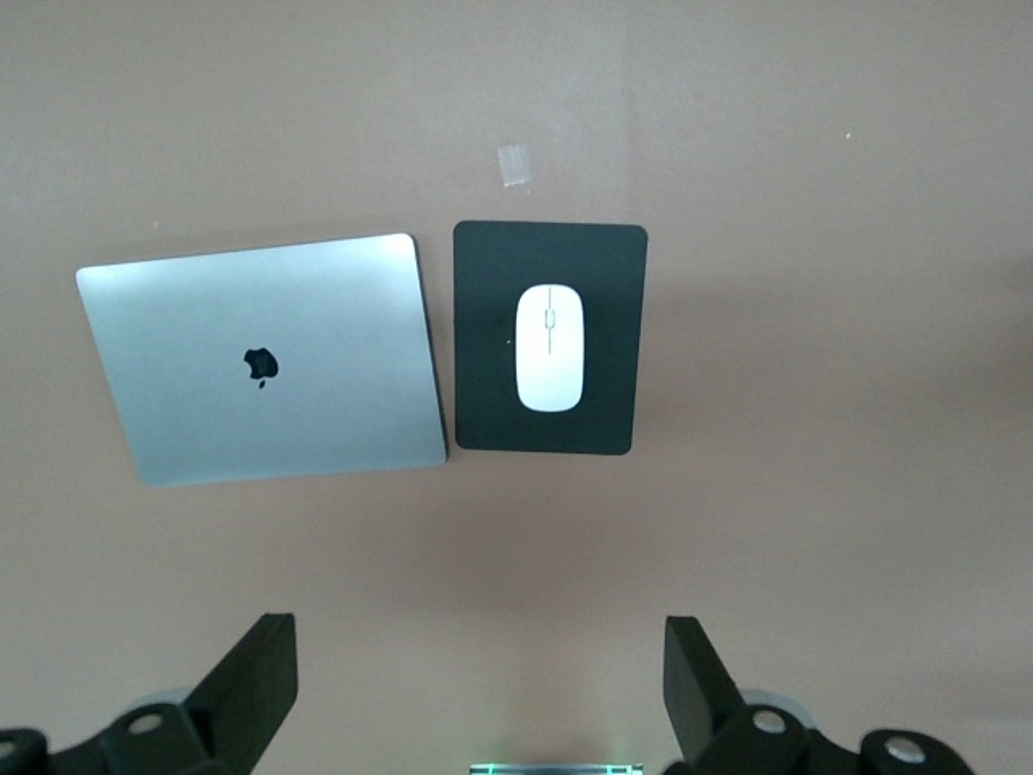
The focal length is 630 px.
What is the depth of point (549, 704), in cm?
67.8
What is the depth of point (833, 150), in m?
0.49
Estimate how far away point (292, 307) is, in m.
0.55
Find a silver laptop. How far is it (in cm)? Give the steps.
Pixel: (270, 362)
Opposite edges: (108, 382), (430, 347)
Apparent size = √((430 − 108)² + (382 − 347)²) = 324 px
Physical size ≈ 30.7 cm
Distance from the camera = focal length × physical size ÷ apparent size = 630 × 30.7 ÷ 324 = 59.7 cm
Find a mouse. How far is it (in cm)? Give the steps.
Pixel: (551, 314)
Opposite edges: (549, 284), (549, 410)
Apparent size = 410 − 284 = 126 px
Physical size ≈ 11.3 cm
Distance from the camera = focal length × physical size ÷ apparent size = 630 × 11.3 ÷ 126 = 56.5 cm
